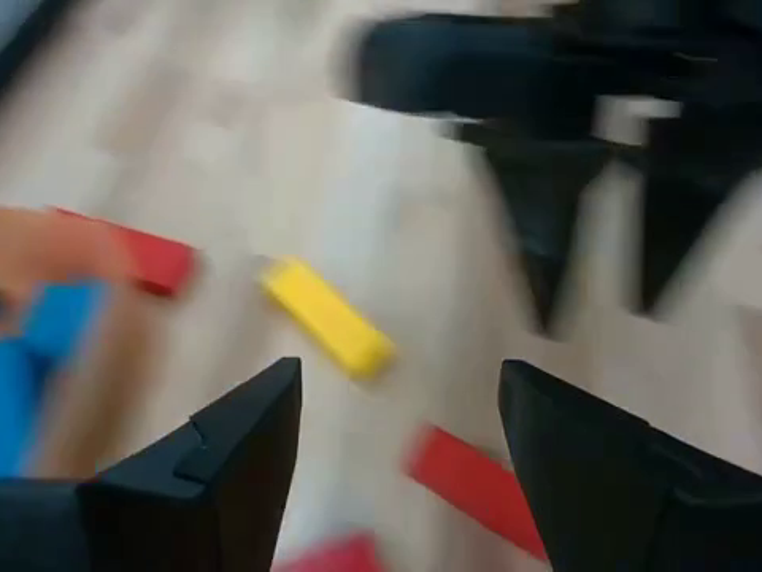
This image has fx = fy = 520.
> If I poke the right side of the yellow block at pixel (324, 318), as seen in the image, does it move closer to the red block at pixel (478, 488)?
no
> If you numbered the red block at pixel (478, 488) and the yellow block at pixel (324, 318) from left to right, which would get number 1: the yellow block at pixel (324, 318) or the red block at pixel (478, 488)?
the yellow block
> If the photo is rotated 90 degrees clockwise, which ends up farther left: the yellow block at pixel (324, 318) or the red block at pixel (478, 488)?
the red block
